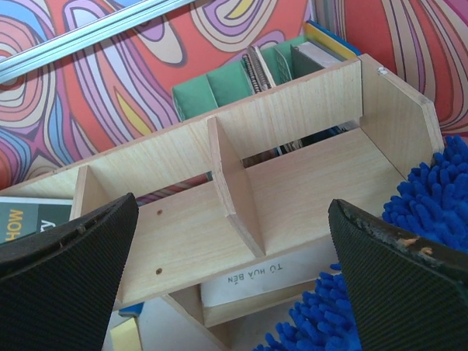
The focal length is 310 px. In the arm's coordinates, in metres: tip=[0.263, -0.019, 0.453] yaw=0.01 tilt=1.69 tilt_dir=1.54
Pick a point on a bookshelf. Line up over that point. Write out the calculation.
Bookshelf: pixel (258, 213)
Going straight down, the gripper lands at: (294, 327)
Offset right in the picture ≈ -0.031 m
Offset up in the picture ≈ 0.150 m
Picture right, in the arm's axes = (cos(yaw), sin(yaw)) = (cos(0.01), sin(0.01)) = (1.000, 0.010)
Picture up, in the arm's axes = (-sin(yaw), cos(yaw)) = (-0.010, 1.000)
Move = offset right × picture right + offset up × picture up = -0.031 × (1.000, 0.010) + 0.150 × (-0.010, 1.000) = (-0.033, 0.150) m
Target = tip + move = (0.263, -0.019) + (-0.033, 0.150) = (0.230, 0.131) m
Distance to move = √((-0.033)² + 0.150²) = 0.154 m
Lined up already (within 0.02 m)? 0.154 ≥ 0.02, so no
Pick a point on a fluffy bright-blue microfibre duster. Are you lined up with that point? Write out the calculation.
Fluffy bright-blue microfibre duster: pixel (439, 205)
Going straight down, the gripper lands at: (294, 327)
Offset right in the picture ≈ 0.135 m
Offset up in the picture ≈ 0.063 m
Picture right, in the arm's axes = (cos(yaw), sin(yaw)) = (cos(0.01), sin(0.01)) = (1.000, 0.010)
Picture up, in the arm's axes = (-sin(yaw), cos(yaw)) = (-0.010, 1.000)
Move = offset right × picture right + offset up × picture up = 0.135 × (1.000, 0.010) + 0.063 × (-0.010, 1.000) = (0.134, 0.064) m
Target = tip + move = (0.263, -0.019) + (0.134, 0.064) = (0.397, 0.045) m
Distance to move = √(0.134² + 0.064²) = 0.148 m
Lined up (within 0.02 m)? 0.148 ≥ 0.02, so no
